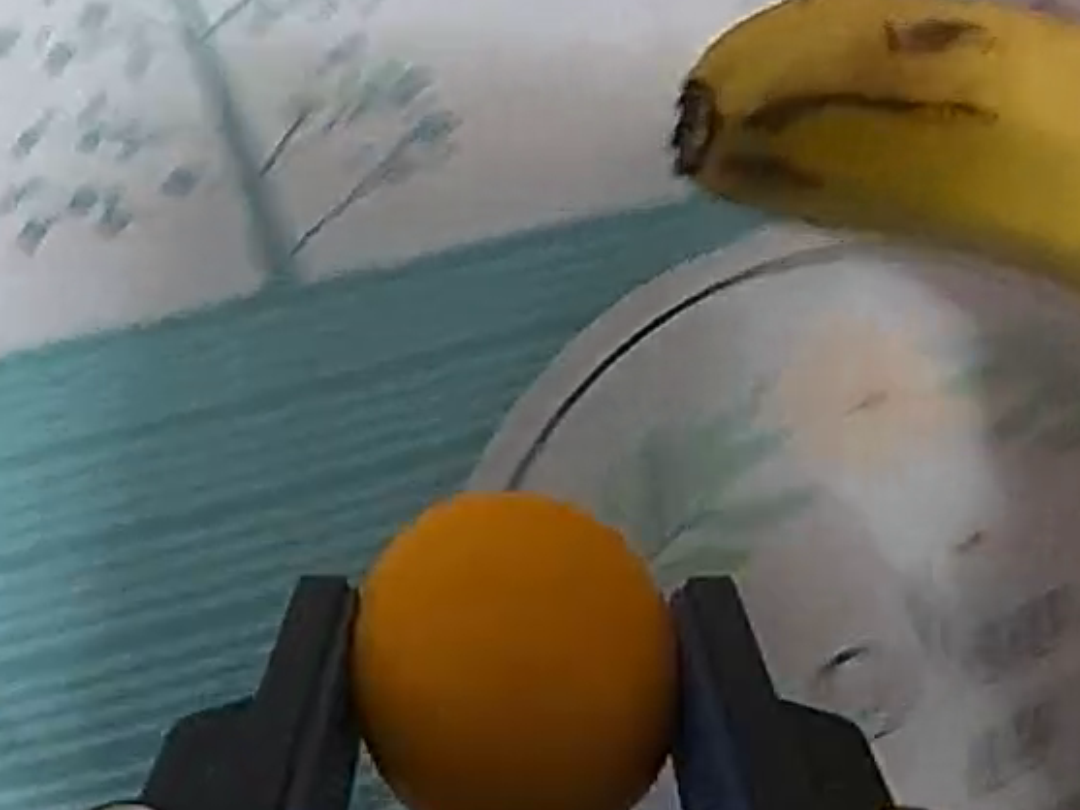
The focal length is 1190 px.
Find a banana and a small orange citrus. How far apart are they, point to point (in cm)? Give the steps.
Banana: pixel (1046, 144), depth ≈ 11.8 cm
Small orange citrus: pixel (518, 632), depth ≈ 10.4 cm
Gap across the image ≈ 7.4 cm
Depth gap = 11.8 - 10.4 = 1.4 cm
Straight-line distance = √(gap across the image² + depth gap²) = √(7.4² + 1.4²) = 7.5 cm
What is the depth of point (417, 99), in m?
0.23
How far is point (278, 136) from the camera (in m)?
0.22
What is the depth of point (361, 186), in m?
0.21
